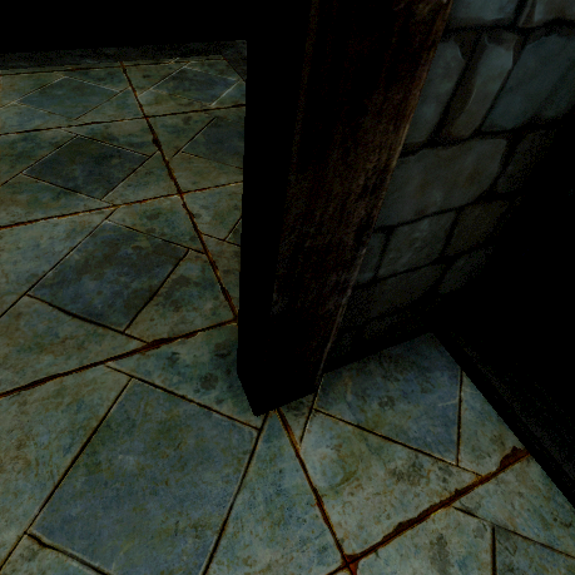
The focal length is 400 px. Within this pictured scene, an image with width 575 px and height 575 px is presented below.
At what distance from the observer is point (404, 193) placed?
4.22 ft

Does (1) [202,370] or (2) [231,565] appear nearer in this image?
(2) [231,565]

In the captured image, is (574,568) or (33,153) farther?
(33,153)

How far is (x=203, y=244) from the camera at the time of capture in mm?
2633

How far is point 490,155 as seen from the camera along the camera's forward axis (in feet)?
4.34

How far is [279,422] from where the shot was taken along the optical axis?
6.44ft

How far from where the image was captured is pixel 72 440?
71.4 inches

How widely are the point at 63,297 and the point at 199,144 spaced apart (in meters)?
1.79

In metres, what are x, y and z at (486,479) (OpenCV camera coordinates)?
(0.90, 0.85, 1.91)

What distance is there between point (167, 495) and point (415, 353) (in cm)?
141

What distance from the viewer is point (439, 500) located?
1832 mm

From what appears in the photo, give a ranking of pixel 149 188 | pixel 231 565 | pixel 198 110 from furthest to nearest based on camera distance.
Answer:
pixel 198 110 → pixel 149 188 → pixel 231 565

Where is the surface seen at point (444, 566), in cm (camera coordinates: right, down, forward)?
(61, 108, 169)

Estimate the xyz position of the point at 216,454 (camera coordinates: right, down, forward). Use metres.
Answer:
(-0.32, 0.72, 1.84)

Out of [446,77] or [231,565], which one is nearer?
[446,77]

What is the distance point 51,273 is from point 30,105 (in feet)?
7.17

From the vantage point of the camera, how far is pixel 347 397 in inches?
81.8

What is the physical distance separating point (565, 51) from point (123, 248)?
2379 mm

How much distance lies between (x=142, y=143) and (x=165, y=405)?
234cm

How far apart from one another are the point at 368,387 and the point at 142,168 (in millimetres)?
2346

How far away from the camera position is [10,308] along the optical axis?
2180 millimetres

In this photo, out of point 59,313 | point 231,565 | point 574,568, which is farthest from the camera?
point 59,313

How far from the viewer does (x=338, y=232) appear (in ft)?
3.78
